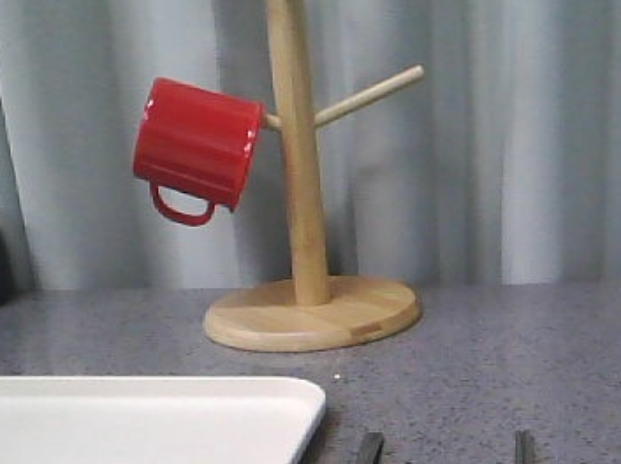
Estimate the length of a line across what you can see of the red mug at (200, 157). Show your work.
Actual span: about 6.7 cm
Opposite edges: (137, 141), (248, 170)
Apparent span = sqrt((248 - 137)^2 + (170 - 141)^2) = 115 px
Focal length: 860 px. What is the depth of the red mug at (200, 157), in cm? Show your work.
Depth = focal length * actual span / apparent span = 860 * 6.7 / 115 = 50.1 cm
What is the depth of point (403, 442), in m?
0.41
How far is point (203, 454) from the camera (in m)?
0.41
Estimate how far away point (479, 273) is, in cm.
68.7
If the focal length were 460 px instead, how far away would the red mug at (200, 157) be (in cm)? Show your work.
Depth = focal length * actual span / apparent span = 460 * 6.7 / 115 = 26.8 cm
